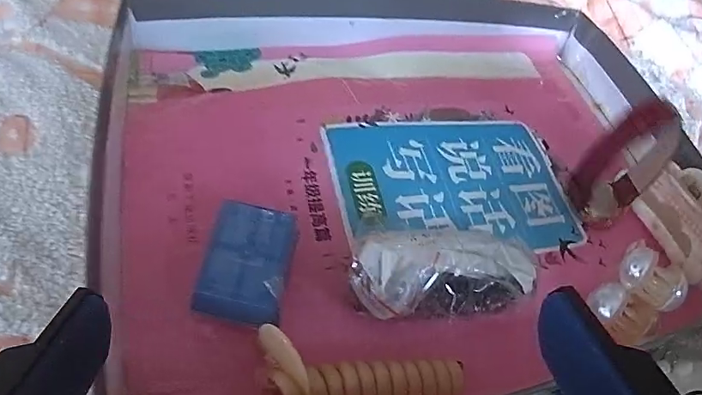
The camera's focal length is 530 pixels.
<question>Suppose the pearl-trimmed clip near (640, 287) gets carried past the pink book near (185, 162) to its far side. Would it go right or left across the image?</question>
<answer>left</answer>
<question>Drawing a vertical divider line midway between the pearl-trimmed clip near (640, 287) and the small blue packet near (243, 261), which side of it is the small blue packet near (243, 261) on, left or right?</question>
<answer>left</answer>
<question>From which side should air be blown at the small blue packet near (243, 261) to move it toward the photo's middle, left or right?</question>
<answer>left</answer>
